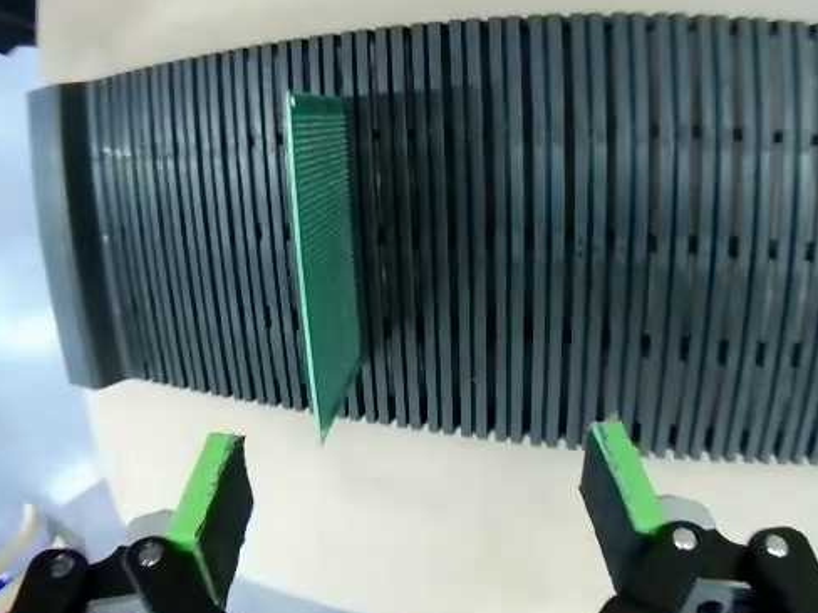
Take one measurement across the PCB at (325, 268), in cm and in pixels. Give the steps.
Physical size ≈ 12.0 cm
Opposite edges: (313, 96), (336, 417)
Apparent size = √((336 − 313)² + (417 − 96)²) = 322 px
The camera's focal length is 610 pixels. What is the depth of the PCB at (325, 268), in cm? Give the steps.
Distance = focal length × physical size ÷ apparent size = 610 × 12.0 ÷ 322 = 22.7 cm
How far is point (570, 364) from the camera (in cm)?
24.5
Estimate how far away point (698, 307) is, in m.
0.217
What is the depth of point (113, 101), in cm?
29.1
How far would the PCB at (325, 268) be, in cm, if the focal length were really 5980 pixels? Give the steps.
Distance = focal length × physical size ÷ apparent size = 5980 × 12.0 ÷ 322 = 222.9 cm
